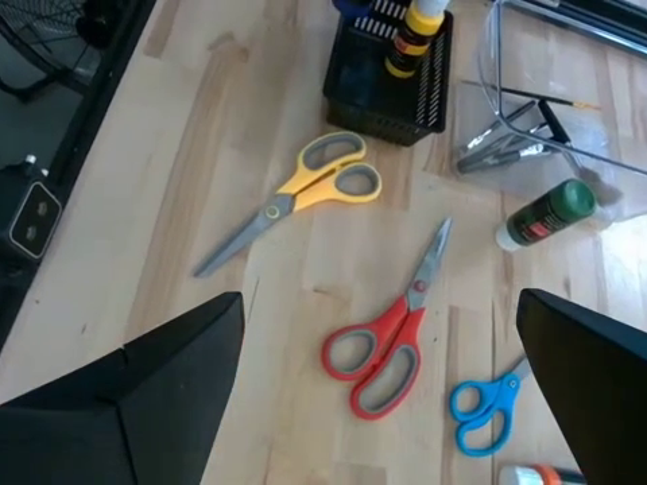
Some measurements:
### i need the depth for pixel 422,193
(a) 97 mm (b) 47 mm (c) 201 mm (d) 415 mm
d

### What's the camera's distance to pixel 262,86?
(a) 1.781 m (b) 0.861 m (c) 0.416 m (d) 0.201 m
c

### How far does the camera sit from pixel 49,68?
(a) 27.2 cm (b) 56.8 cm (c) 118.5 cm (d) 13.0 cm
c

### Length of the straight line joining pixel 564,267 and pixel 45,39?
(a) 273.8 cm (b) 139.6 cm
b

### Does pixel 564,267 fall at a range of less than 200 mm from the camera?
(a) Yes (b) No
b

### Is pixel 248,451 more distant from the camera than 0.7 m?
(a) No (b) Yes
a

